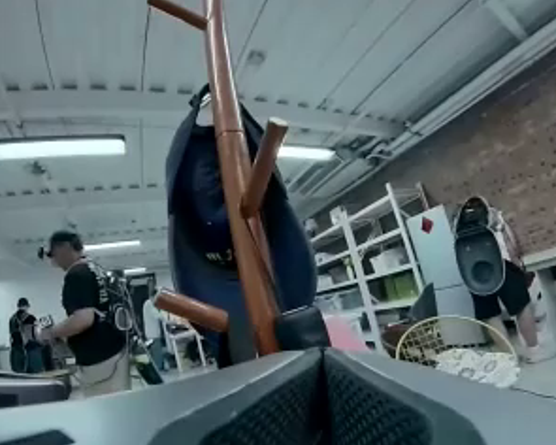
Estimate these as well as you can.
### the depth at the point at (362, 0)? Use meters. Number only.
1.698

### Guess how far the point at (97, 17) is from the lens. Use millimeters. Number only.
1495

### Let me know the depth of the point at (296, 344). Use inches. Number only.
8.4

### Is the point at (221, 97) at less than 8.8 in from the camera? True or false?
false

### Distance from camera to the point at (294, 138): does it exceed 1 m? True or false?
true

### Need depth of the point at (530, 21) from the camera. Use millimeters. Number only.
1674

